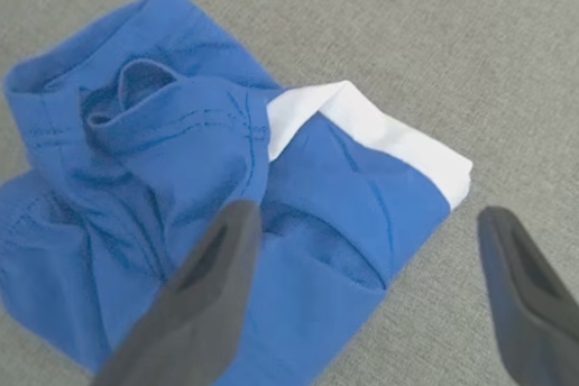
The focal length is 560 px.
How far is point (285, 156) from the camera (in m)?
0.222
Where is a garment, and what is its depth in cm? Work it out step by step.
Location: (165, 131)
Endpoints: (30, 59), (352, 334)
Apparent size = sqrt((352 - 30)**2 + (334 - 59)**2) = 423 px
True size ~ 15.5 cm
Depth = focal length * true size / apparent size = 560 * 15.5 / 423 = 20.5 cm
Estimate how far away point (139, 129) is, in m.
0.194
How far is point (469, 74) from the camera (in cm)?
29.6
